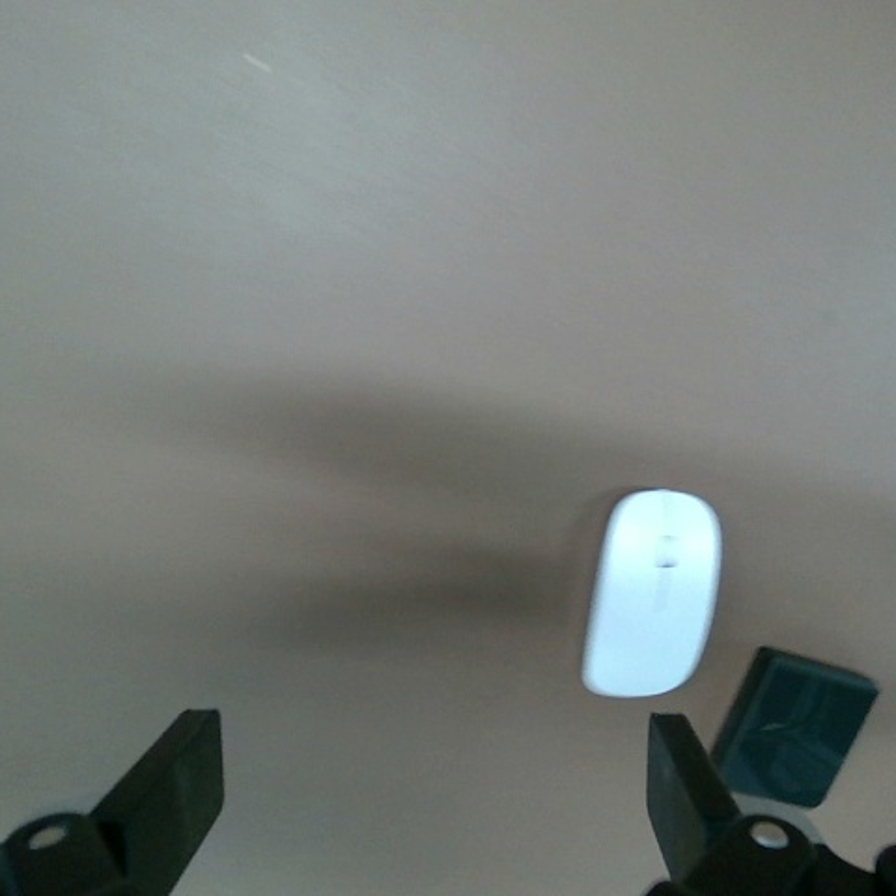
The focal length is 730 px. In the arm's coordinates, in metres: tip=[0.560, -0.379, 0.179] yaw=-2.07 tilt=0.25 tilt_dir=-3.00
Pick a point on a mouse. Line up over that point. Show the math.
Mouse: at (654, 590)
Spot straight below the gripper: (400, 479)
Error right in the image ≈ 0.118 m
Error up in the image ≈ -0.058 m
Image right, in the arm's axes = (cos(yaw), sin(yaw)) = (cos(-2.07), sin(-2.07)) = (-0.479, -0.878)
Image up, in the arm's axes = (-sin(yaw), cos(yaw)) = (0.878, -0.479)
Move = error right × image right + error up × image up = 0.118 × (-0.479, -0.878) + (-0.058) × (0.878, -0.479) = (-0.107, -0.076) m
New position = tip + move = (0.560, -0.379) + (-0.107, -0.076) = (0.453, -0.455) m
Length of the move = √((-0.107)² + (-0.076)²) = 0.131 m
Lined up already (within 0.02 m)? 0.131 ≥ 0.02, so no
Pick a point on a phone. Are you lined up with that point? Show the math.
Phone: at (794, 725)
Spot straight below the gripper: (400, 479)
Error right in the image ≈ 0.209 m
Error up in the image ≈ -0.153 m
Image right, in the arm's axes = (cos(yaw), sin(yaw)) = (cos(-2.07), sin(-2.07)) = (-0.479, -0.878)
Image up, in the arm's axes = (-sin(yaw), cos(yaw)) = (0.878, -0.479)
Move = error right × image right + error up × image up = 0.209 × (-0.479, -0.878) + (-0.153) × (0.878, -0.479) = (-0.234, -0.110) m
New position = tip + move = (0.560, -0.379) + (-0.234, -0.110) = (0.326, -0.489) m
Length of the move = √((-0.234)² + (-0.110)²) = 0.259 m
Lined up (within 0.02 m)? 0.259 ≥ 0.02, so no
